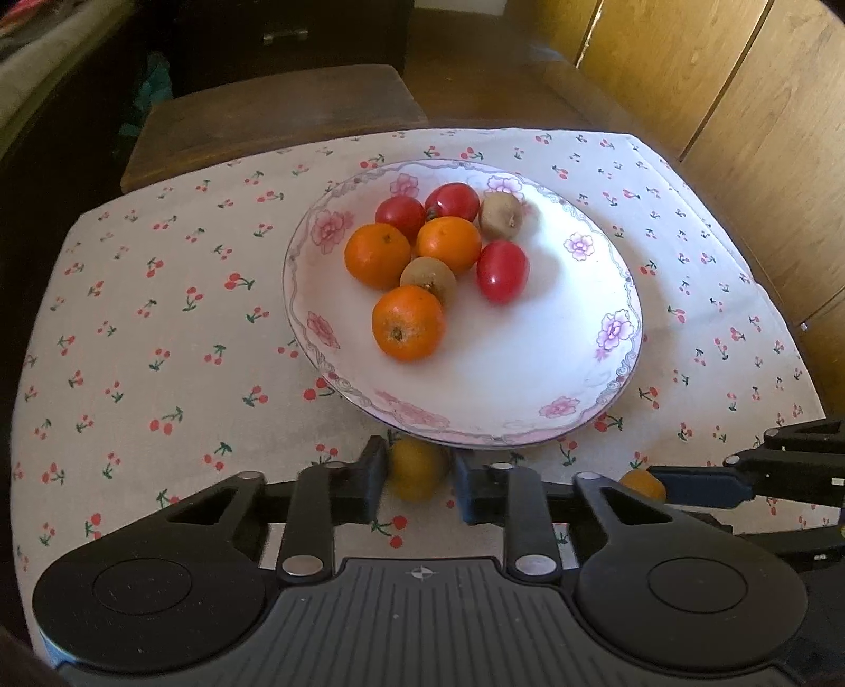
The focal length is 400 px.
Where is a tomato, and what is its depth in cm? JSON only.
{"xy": [503, 268], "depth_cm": 19.7}
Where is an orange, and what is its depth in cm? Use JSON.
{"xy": [376, 253], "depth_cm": 18.6}
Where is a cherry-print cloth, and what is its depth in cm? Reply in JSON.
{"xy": [165, 378], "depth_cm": 17.2}
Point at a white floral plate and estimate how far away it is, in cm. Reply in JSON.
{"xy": [520, 373], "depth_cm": 19.4}
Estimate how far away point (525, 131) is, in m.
0.313
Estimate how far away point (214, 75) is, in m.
0.589
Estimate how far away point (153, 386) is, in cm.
16.9
